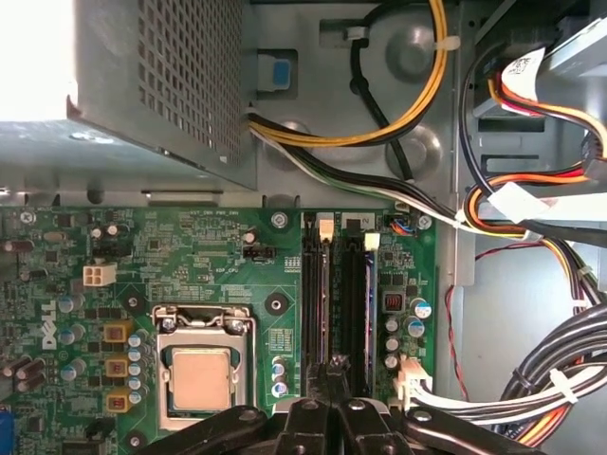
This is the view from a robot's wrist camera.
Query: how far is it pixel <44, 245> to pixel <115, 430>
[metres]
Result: Roughly 0.106 m in a straight line.
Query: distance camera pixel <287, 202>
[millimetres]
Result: Roughly 198 mm from the viewpoint.
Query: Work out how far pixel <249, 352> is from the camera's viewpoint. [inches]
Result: Roughly 7.5 in.
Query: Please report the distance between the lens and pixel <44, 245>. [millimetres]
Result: Roughly 196 mm from the viewpoint.
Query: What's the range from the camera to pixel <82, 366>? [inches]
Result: 7.7 in or so.
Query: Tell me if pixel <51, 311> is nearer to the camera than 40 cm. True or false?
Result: true
